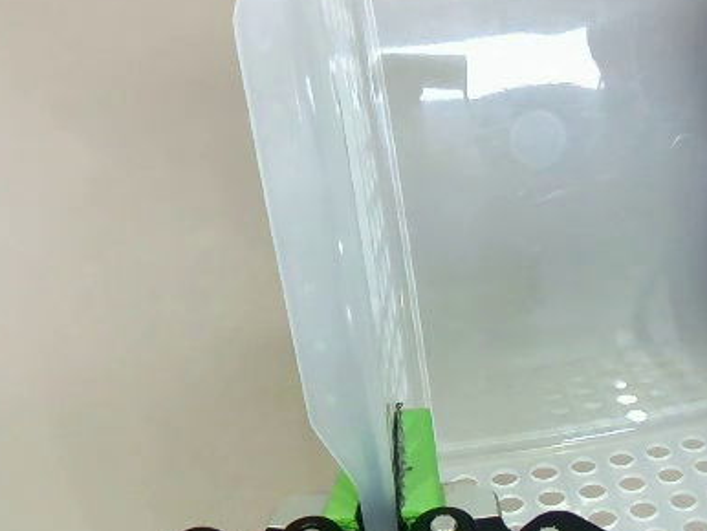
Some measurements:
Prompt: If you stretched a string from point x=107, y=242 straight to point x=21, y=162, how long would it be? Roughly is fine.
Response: About 2 inches.

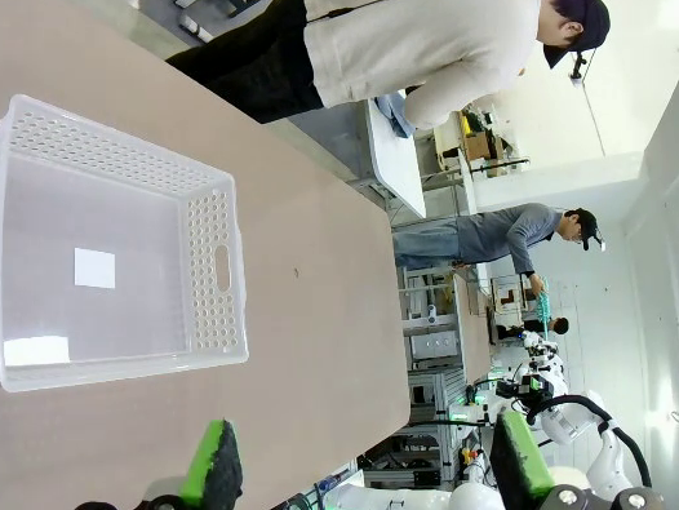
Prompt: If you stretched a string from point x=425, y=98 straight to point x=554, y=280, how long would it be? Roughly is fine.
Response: About 155 inches.

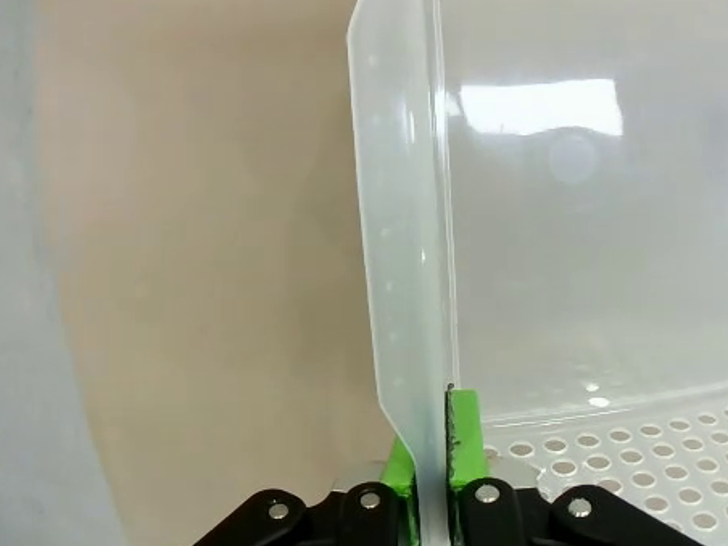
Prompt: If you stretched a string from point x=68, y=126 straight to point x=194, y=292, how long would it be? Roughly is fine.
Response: About 4 inches.

